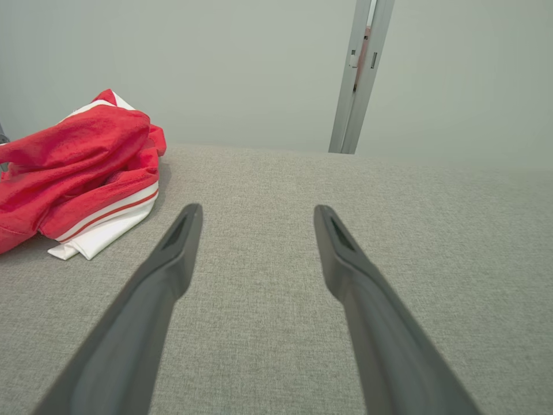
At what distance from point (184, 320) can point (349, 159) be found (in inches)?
13.87

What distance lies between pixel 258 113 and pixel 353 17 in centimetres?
30.0

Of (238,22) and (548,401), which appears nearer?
(548,401)

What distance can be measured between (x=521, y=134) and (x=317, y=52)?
0.59 m

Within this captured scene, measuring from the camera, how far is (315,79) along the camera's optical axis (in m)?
0.69

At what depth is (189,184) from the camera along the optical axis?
0.34 meters

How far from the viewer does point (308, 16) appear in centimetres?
61.0

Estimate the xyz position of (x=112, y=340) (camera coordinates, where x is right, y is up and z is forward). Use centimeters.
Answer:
(-3.4, -2.8, 5.6)

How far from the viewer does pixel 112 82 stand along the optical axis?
0.67m

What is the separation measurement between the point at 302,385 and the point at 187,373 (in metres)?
0.07

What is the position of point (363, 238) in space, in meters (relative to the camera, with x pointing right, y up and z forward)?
(0.085, -0.030, 0.286)

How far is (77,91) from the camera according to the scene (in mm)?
678

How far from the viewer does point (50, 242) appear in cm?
24.4

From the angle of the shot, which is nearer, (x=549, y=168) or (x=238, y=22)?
(x=238, y=22)

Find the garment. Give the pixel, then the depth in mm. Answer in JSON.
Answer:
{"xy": [54, 178], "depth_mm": 229}

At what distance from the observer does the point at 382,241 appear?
0.933ft

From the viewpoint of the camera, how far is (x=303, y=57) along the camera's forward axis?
0.66 metres

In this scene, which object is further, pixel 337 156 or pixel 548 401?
pixel 337 156
